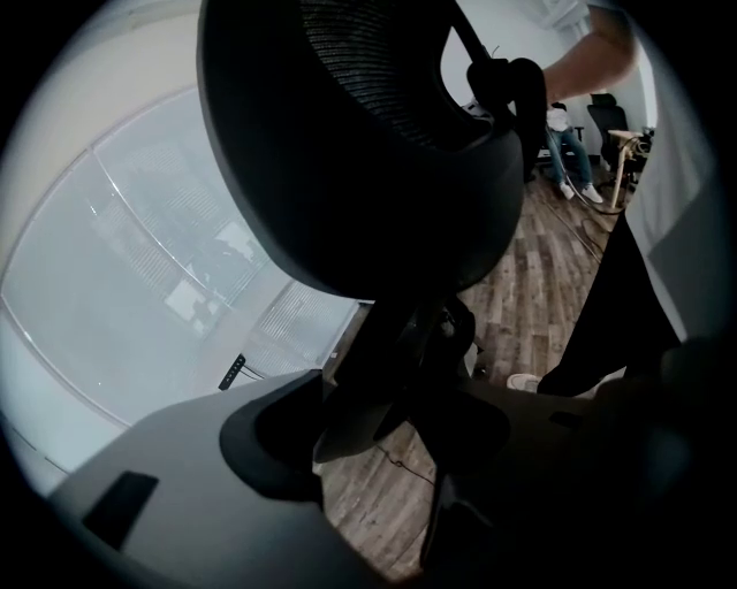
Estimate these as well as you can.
Input: Find the distance between the point at (x=324, y=336) and the point at (x=215, y=247). (in cm) Number only.
Output: 105.8
Input: Is the point at (x=324, y=336) out past 60 cm from the camera? (yes/no)
Output: yes
Input: What is the distance between the point at (x=303, y=301) and the point at (x=285, y=351), measured point to point, in cm? Number only.
Output: 40.9
Input: How far does the point at (x=232, y=369) lie from the point of view of this shot, in cm? Number only.
Output: 46.3
Input: Quick one: depth of the point at (x=519, y=253), in cm? Number only.
Output: 112.8
